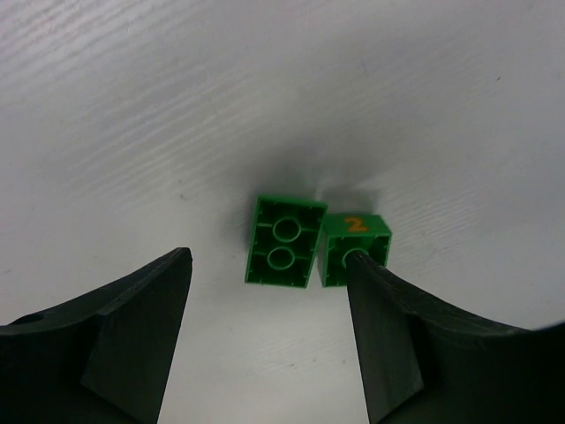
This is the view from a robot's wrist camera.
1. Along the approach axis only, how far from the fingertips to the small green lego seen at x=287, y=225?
17 millimeters
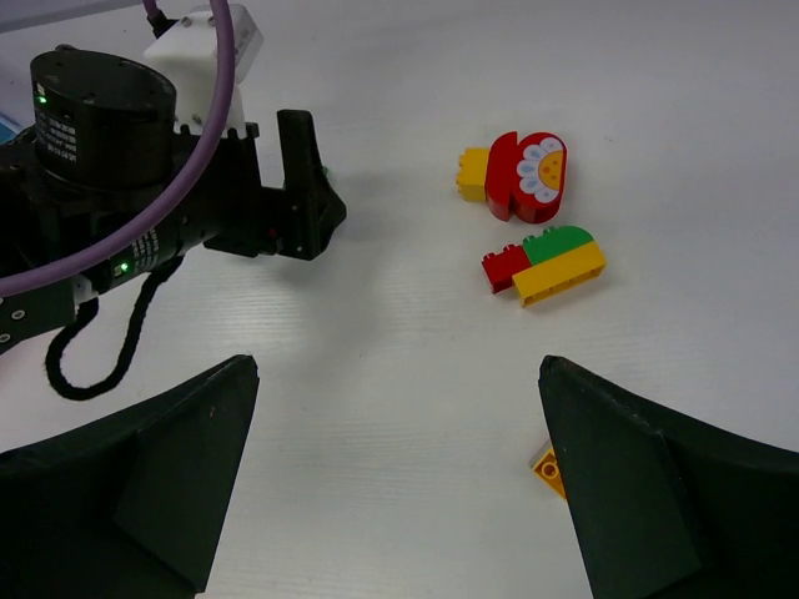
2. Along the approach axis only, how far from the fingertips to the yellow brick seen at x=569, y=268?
161 millimeters
